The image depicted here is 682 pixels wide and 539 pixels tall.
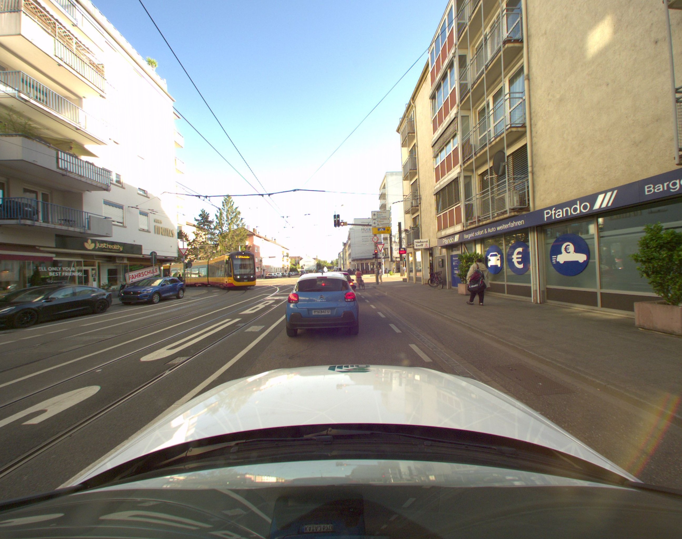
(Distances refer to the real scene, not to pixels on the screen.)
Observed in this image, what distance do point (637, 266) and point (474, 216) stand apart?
6.51 m

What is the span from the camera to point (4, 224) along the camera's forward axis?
11.2m

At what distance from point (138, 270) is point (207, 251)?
126 feet

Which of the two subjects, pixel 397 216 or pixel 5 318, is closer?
pixel 5 318

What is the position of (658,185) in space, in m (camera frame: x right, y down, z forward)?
(5.82, -1.52, 4.75)

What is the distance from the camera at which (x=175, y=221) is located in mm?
24133

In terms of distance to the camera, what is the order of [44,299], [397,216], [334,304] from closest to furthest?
[334,304] → [44,299] → [397,216]

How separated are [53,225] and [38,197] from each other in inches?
152

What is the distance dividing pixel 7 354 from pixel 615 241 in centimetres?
1370

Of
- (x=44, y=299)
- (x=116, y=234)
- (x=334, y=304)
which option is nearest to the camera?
(x=334, y=304)

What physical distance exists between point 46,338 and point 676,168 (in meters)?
14.7

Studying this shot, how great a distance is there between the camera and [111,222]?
50.8 ft

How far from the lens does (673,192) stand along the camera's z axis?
4536mm

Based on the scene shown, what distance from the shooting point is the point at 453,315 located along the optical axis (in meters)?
7.34

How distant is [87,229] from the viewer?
15340 mm

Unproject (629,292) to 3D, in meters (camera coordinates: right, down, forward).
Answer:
(6.41, 0.55, 5.76)

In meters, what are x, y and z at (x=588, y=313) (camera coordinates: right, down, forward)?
(6.01, 1.11, 6.32)

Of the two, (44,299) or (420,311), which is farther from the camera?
(44,299)

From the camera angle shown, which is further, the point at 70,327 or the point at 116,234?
the point at 116,234

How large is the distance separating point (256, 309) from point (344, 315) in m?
5.95

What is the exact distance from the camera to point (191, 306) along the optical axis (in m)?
12.4

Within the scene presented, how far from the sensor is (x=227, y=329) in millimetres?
6936

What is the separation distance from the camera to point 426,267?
61.8ft
